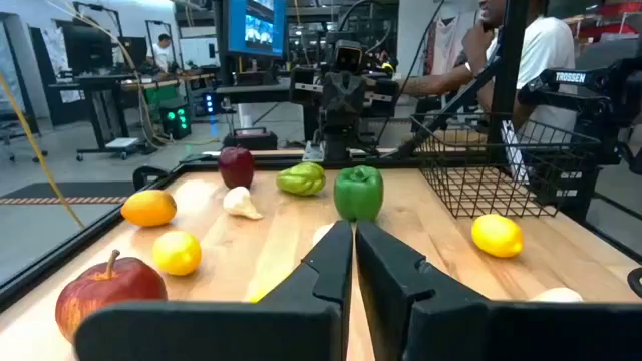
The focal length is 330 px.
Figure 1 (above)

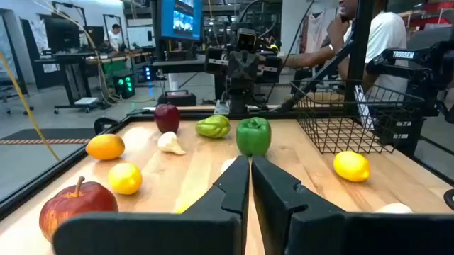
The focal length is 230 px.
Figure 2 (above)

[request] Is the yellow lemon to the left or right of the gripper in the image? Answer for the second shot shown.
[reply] Left
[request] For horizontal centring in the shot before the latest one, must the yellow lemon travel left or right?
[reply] Right
